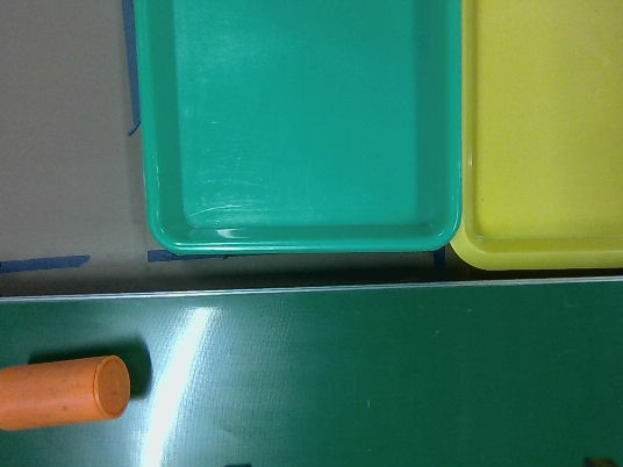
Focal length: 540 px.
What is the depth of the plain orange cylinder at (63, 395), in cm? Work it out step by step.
Physical span ≈ 4.4 cm
Edge pixels: (60, 362), (67, 423)
Span in the image = √((67 - 60)² + (423 - 362)²) = 61 px
Distance from the camera = focal length × physical span / span in the image = 540 × 4.4 / 61 = 39.0 cm
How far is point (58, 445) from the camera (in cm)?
41.6
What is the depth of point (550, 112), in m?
0.444
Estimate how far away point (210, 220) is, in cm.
45.8
